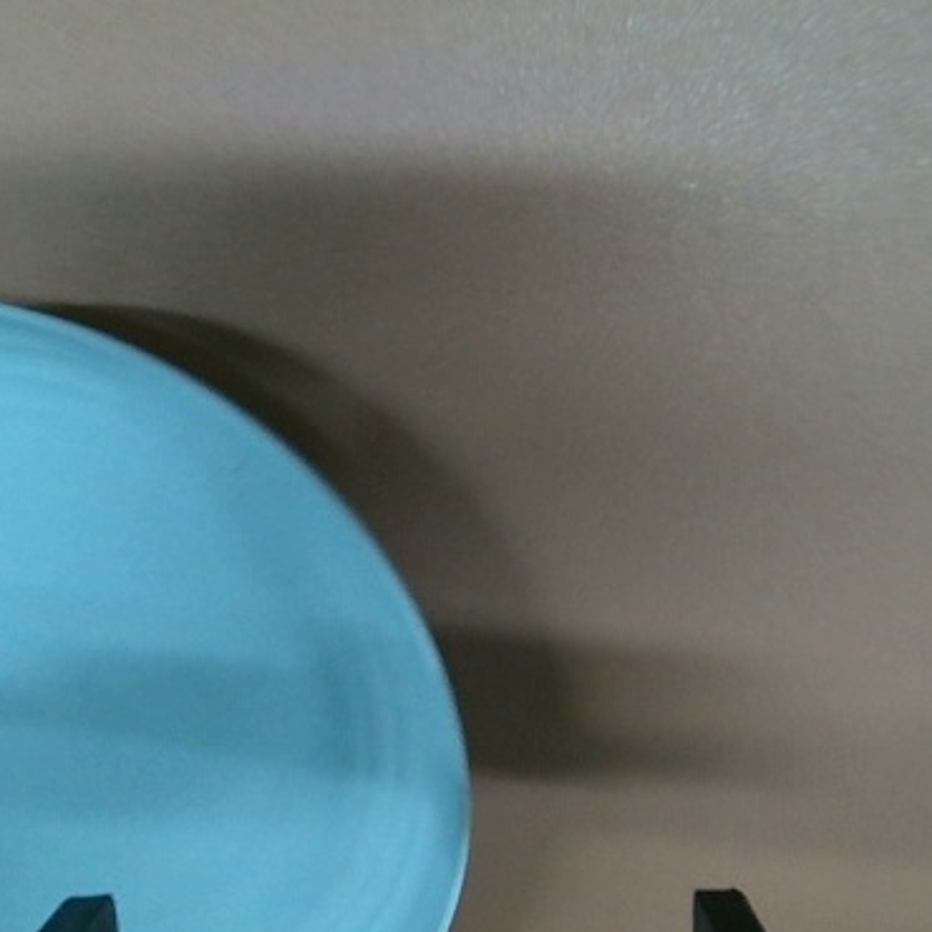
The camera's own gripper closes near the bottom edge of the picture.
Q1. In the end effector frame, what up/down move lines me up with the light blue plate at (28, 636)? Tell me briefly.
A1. Roughly 3.6 centimetres up.

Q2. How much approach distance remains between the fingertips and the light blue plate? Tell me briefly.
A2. Roughly 4.7 centimetres.

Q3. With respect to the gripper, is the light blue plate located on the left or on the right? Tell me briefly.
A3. Left, no doubt.

